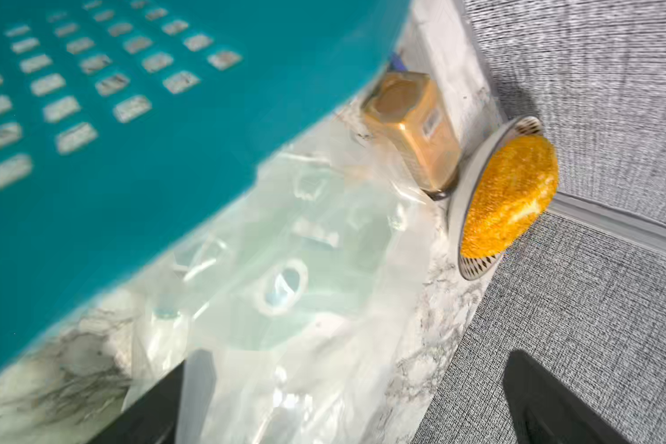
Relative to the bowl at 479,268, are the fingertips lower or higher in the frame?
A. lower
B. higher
A
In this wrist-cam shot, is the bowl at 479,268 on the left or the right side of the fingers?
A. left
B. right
B
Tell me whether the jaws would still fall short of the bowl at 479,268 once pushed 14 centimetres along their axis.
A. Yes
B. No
A
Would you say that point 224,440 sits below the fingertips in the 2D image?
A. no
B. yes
B
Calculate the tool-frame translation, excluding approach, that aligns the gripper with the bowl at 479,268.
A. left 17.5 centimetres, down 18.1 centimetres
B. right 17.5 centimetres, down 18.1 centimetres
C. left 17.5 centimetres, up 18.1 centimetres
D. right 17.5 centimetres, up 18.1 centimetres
B
